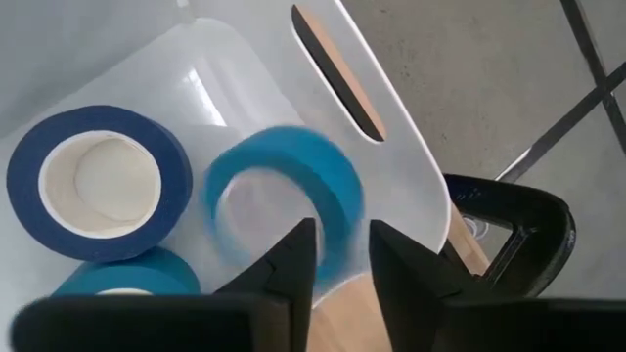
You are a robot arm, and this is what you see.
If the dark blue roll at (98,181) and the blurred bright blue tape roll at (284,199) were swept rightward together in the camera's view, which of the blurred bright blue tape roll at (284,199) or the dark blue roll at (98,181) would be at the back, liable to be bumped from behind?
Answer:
The dark blue roll
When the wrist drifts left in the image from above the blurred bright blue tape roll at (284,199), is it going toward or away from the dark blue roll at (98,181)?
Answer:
Toward
